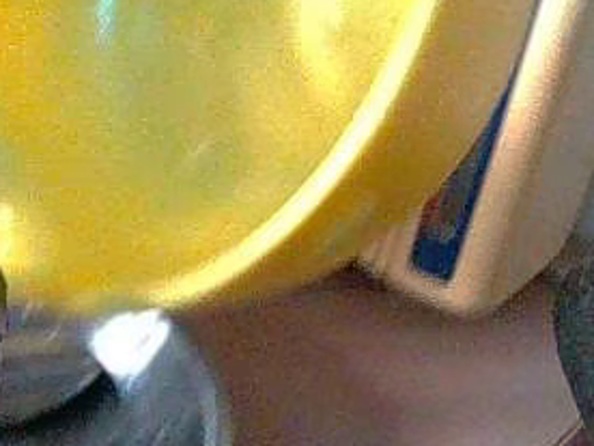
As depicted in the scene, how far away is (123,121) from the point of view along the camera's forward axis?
0.586 feet

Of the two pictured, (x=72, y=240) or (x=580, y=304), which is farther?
(x=72, y=240)

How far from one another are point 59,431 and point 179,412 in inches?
1.50

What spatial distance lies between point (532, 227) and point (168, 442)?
0.516ft

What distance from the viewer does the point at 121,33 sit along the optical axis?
18.4 cm

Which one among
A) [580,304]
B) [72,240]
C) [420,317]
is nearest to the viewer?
[580,304]

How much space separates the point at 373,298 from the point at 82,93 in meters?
0.195

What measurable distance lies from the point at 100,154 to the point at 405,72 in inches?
3.88

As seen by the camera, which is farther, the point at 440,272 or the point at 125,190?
the point at 440,272

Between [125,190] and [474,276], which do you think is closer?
[125,190]

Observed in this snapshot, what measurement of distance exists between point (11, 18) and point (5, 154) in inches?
1.19

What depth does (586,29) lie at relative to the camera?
0.899 ft

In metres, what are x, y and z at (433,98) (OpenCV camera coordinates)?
(0.015, -0.014, 0.099)

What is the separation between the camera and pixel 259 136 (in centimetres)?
16.5

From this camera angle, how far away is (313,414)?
0.287m

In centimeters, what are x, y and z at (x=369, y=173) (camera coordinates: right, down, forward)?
(0.8, -0.6, 10.0)

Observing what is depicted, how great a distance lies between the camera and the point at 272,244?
10.3cm

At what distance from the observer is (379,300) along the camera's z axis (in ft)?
1.152

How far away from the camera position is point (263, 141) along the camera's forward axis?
16.5cm

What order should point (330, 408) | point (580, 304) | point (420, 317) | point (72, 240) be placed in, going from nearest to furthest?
point (580, 304)
point (72, 240)
point (330, 408)
point (420, 317)

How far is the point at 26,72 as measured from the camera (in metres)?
0.182

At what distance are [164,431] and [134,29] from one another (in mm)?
117

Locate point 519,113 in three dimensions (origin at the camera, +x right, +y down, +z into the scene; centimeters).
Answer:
(7.1, -3.5, 28.7)
